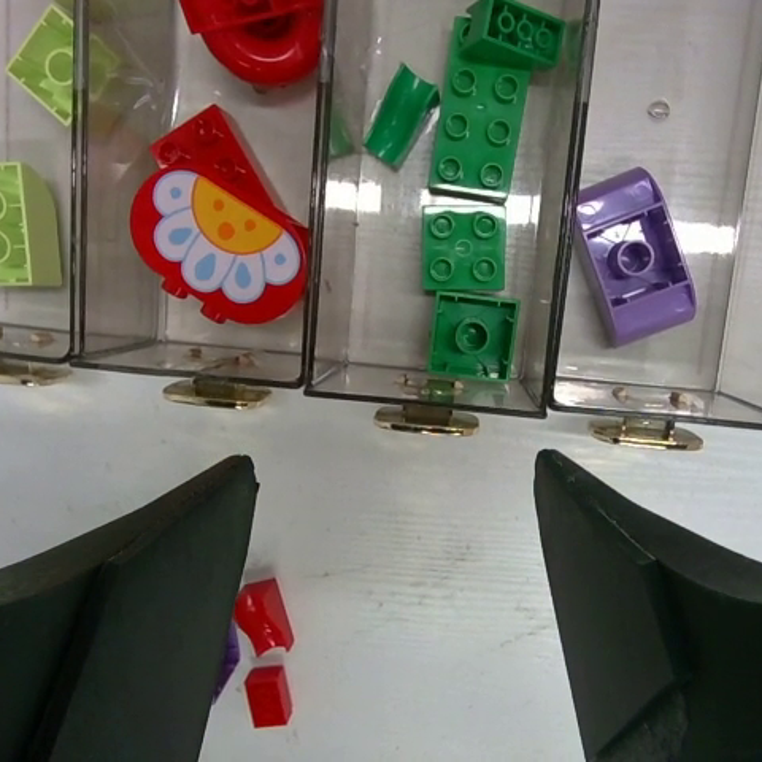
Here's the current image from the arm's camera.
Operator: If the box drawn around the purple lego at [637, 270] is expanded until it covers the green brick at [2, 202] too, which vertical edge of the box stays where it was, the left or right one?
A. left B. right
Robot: B.
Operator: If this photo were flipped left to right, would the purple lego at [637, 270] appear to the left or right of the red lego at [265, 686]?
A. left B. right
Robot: A.
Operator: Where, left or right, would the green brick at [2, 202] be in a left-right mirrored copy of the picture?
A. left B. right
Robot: B.
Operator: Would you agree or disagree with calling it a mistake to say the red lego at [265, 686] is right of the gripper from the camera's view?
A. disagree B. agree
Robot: B.
